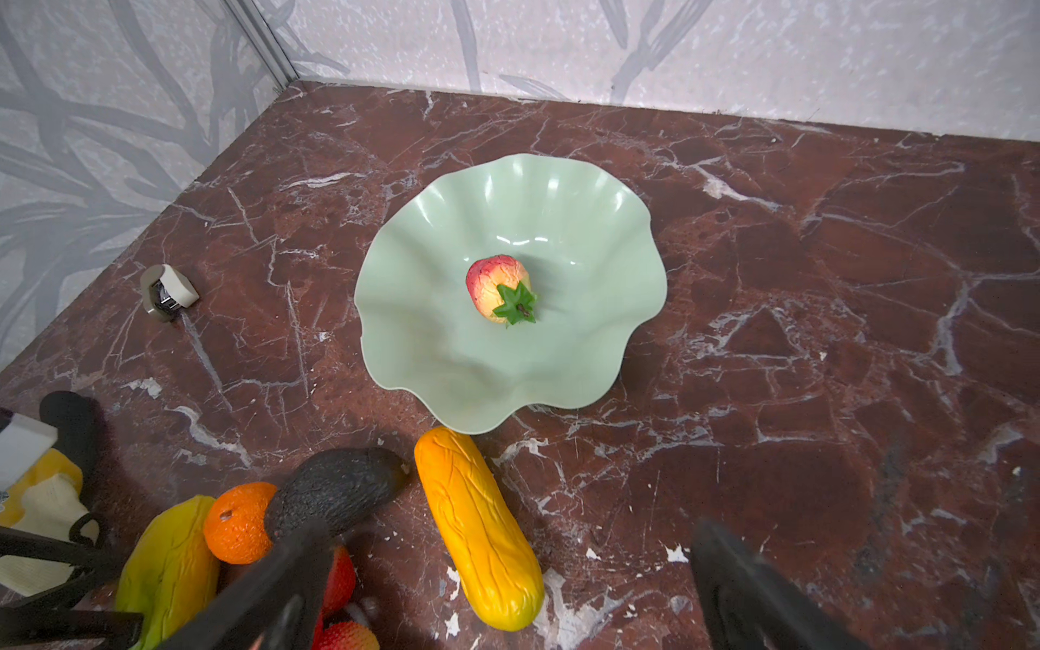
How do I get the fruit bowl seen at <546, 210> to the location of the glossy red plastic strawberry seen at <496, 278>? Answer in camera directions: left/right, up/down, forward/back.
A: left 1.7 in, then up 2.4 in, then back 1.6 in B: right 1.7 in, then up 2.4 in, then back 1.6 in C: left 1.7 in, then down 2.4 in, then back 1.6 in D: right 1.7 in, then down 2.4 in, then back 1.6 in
C
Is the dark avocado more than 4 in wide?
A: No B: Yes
A
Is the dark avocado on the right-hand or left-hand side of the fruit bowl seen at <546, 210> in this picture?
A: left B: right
A
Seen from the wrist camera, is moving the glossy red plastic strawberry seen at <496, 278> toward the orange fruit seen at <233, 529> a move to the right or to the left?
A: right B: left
B
